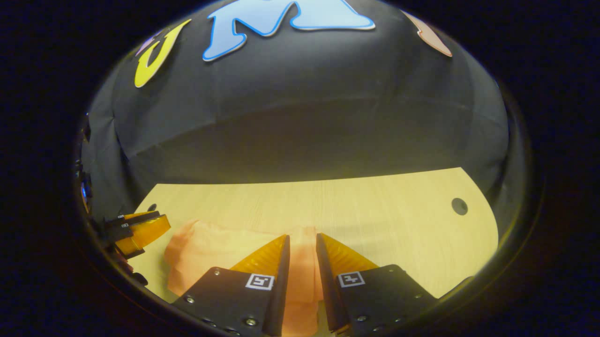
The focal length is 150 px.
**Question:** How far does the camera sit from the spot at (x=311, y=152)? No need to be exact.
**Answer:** Approximately 0.30 metres.

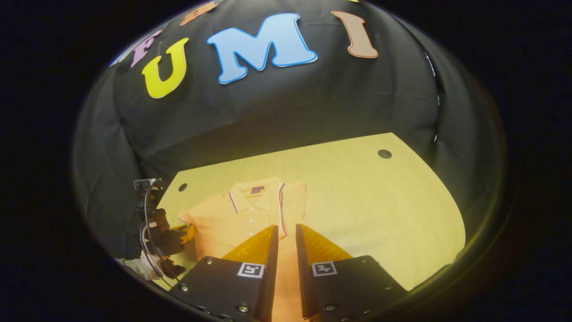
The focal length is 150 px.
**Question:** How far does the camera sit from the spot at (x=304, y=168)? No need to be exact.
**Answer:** Approximately 0.48 metres.

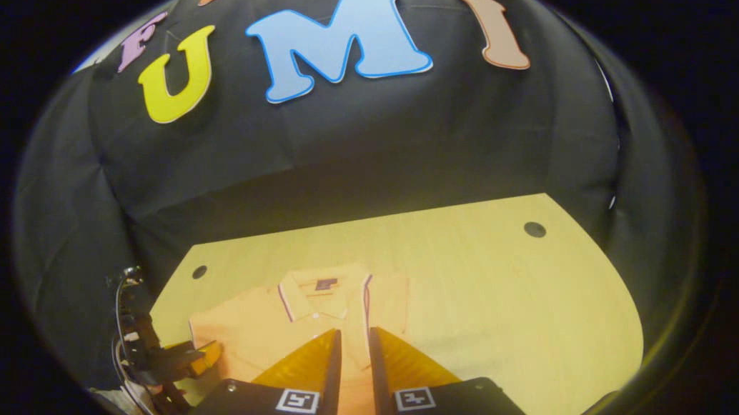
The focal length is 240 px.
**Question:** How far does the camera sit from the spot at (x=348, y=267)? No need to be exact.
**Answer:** Approximately 0.42 metres.

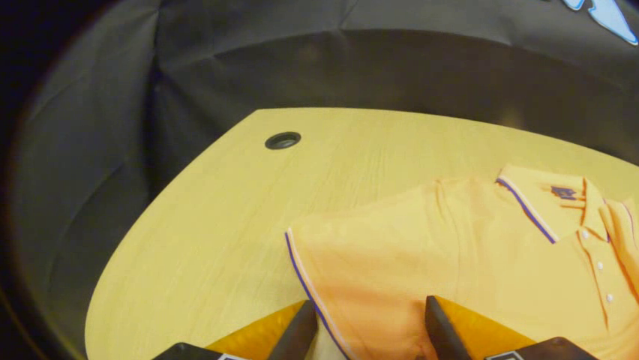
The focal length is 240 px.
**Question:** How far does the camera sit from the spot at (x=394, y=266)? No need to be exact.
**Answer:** Approximately 0.15 metres.

